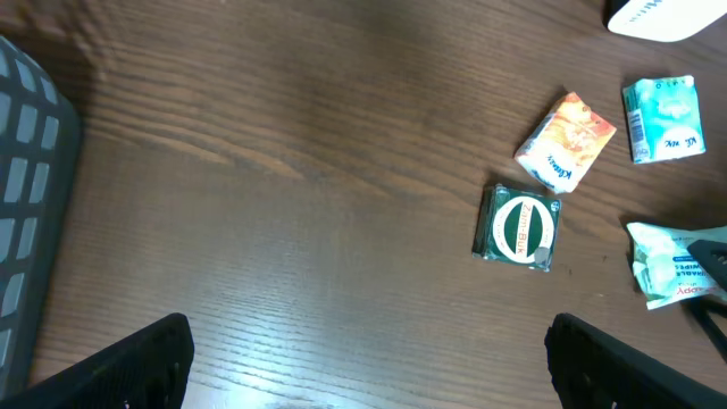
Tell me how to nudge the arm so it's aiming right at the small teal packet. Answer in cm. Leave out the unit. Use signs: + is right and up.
[26.6, 1.2]

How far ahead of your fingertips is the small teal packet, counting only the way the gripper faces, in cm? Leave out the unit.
26.7

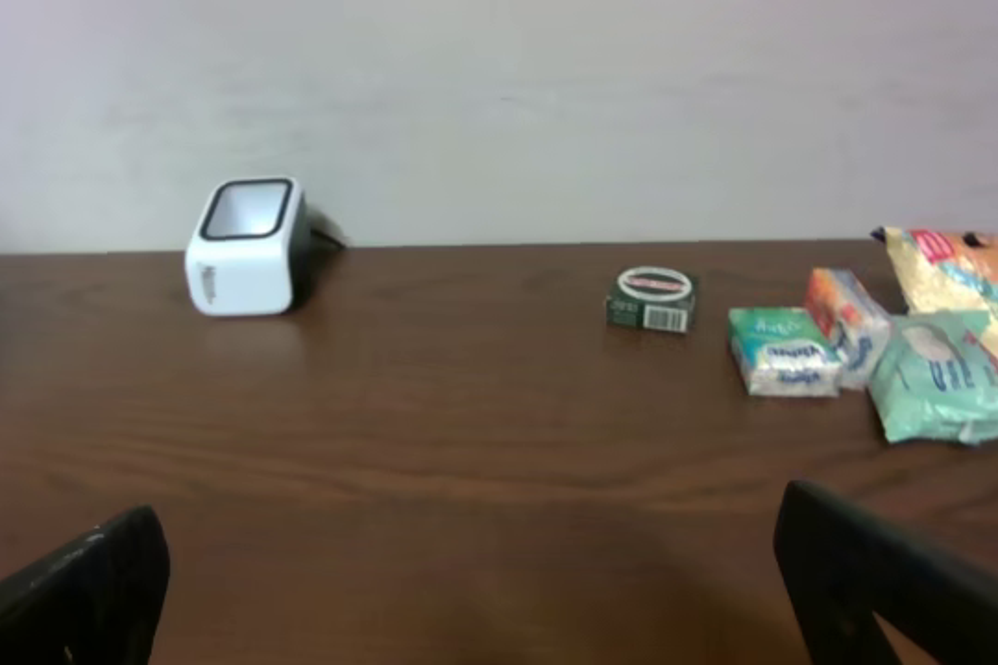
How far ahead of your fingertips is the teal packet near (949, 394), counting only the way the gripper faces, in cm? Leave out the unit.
21.8

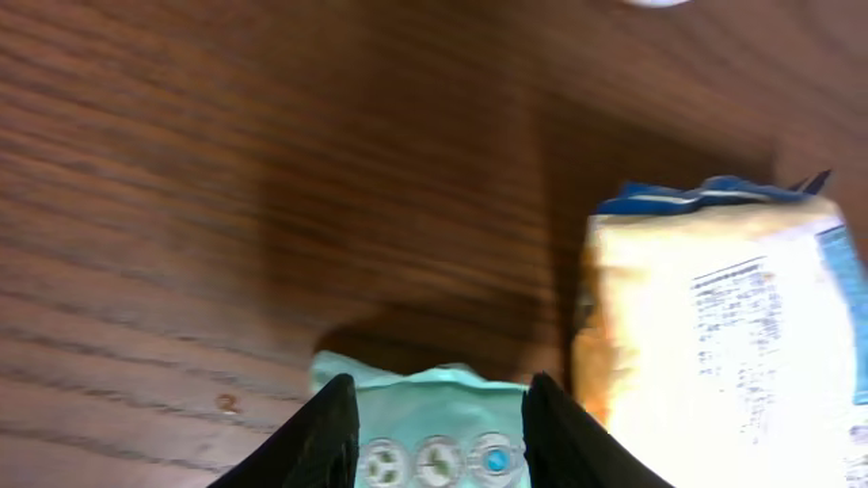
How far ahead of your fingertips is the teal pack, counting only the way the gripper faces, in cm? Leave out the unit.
1.9

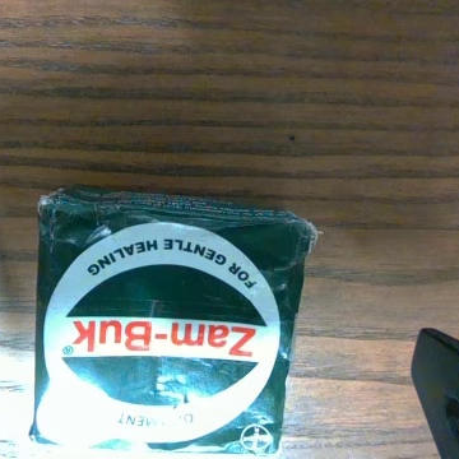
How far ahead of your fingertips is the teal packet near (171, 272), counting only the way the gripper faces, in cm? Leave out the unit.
1.0

